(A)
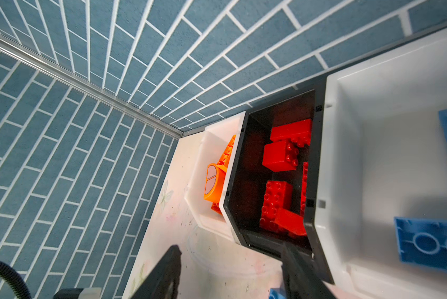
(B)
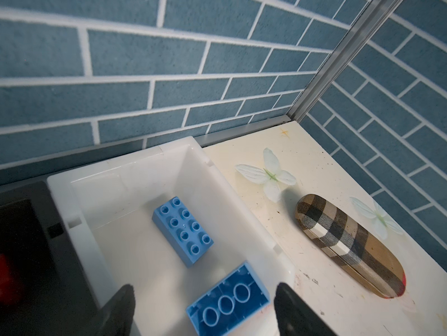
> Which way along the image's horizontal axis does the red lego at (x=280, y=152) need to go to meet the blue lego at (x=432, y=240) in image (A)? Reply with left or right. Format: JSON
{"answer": "right"}
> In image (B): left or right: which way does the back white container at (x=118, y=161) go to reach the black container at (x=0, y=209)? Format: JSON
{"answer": "left"}
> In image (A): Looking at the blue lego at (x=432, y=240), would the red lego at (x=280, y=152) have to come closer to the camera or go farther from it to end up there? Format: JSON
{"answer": "closer"}
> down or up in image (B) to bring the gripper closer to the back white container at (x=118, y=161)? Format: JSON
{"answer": "up"}
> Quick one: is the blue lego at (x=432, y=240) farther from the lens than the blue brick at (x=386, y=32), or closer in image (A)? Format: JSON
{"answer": "closer"}
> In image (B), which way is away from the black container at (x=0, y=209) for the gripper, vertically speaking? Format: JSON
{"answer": "down"}
